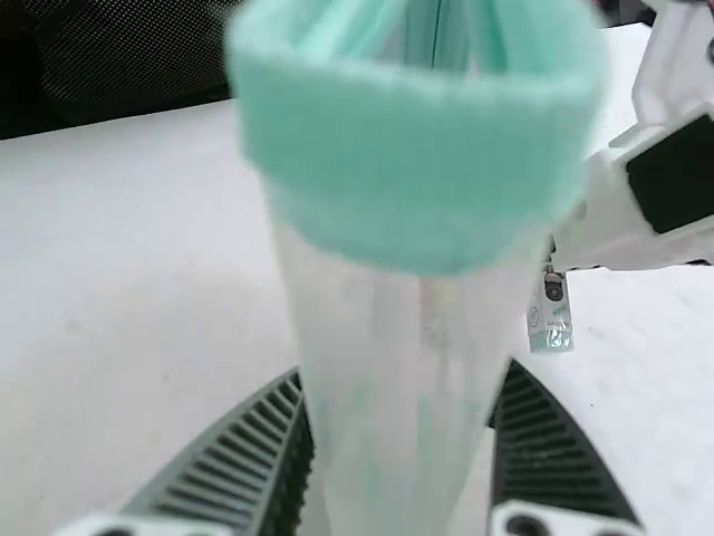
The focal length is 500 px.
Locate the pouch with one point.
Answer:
(413, 146)

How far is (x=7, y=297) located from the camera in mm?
293

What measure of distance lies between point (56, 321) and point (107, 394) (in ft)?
0.208

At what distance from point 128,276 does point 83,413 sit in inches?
3.41

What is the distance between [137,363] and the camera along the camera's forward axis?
26.1cm

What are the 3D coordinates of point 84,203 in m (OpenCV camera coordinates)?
(-0.186, -0.047, 0.343)

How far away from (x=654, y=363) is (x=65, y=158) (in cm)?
40.9

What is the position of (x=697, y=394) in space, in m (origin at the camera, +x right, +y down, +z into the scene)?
(0.163, 0.059, 0.243)

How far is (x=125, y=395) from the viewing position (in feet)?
0.819

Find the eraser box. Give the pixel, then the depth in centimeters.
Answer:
[548, 317], 20.2 centimeters

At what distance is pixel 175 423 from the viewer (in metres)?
0.239

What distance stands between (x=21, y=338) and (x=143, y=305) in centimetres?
6.5

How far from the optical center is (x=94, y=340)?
0.272m

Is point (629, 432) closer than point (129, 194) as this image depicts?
Yes

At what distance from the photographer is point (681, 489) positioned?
0.707 feet

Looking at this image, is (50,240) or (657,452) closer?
(657,452)

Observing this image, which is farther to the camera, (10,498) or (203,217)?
(203,217)

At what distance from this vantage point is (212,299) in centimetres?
28.6

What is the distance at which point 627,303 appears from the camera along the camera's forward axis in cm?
27.7
